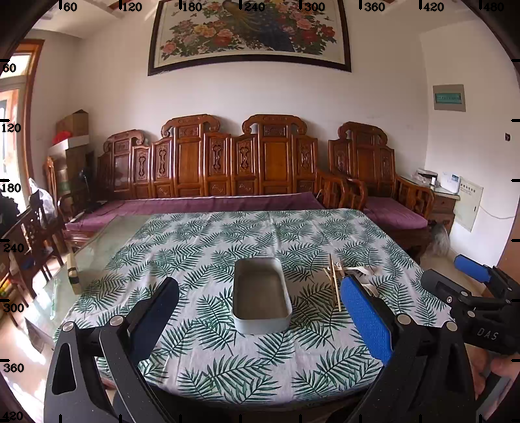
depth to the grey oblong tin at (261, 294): 49 centimeters
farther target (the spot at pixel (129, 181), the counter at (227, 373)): The spot at pixel (129, 181)
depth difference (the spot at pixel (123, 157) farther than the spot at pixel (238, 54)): 26 centimeters
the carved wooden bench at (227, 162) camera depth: 154 centimeters
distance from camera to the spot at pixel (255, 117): 145 centimeters
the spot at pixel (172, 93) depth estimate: 136 centimeters
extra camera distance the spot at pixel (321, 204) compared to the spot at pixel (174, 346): 107 centimeters
